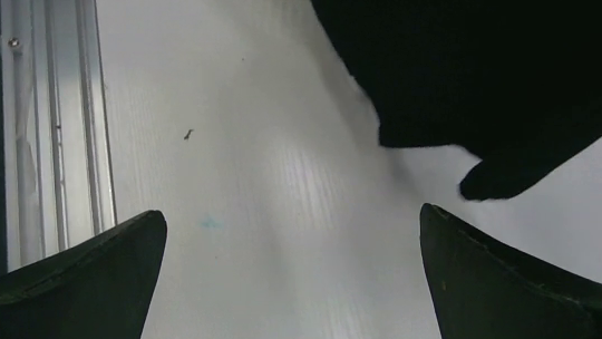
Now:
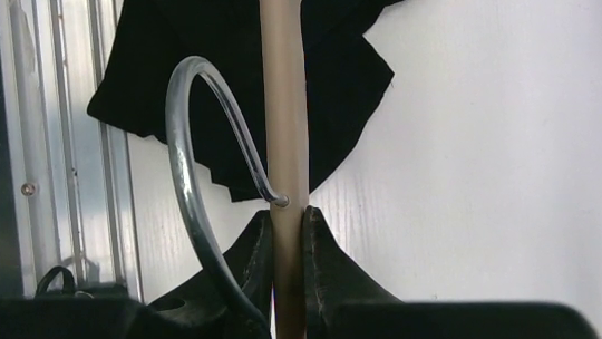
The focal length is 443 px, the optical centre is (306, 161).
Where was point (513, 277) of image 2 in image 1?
hidden
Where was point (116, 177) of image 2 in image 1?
hidden
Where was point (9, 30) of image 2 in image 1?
[14, 159]
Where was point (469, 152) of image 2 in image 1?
hidden
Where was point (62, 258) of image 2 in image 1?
out of view
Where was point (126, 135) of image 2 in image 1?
hidden
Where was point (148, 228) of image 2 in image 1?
hidden
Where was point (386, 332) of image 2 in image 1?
on the gripper
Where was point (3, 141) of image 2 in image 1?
[2, 257]
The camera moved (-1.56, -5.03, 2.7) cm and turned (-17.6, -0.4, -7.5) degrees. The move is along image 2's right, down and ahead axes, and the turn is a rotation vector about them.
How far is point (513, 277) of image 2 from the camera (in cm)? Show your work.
Same point in image 1: hidden, so can't triangulate
Depth by eye ≈ 37.8 cm
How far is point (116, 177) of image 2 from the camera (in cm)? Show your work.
Same point in image 1: hidden, so can't triangulate
Depth by eye ≈ 34.7 cm
